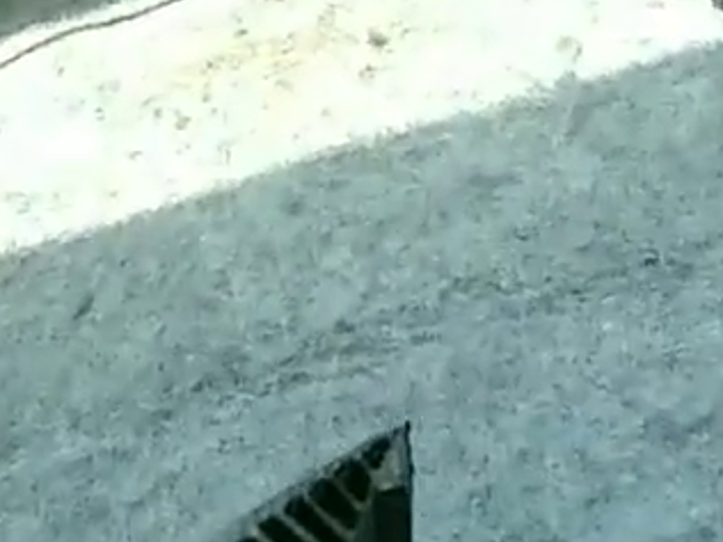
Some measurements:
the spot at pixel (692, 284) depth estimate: 22.6 centimetres
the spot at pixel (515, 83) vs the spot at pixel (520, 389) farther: the spot at pixel (515, 83)
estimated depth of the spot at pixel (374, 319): 24.6 centimetres
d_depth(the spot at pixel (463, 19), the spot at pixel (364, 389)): 4.4 centimetres
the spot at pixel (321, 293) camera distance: 25.3 centimetres
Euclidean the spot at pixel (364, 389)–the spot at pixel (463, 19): 10.9 centimetres
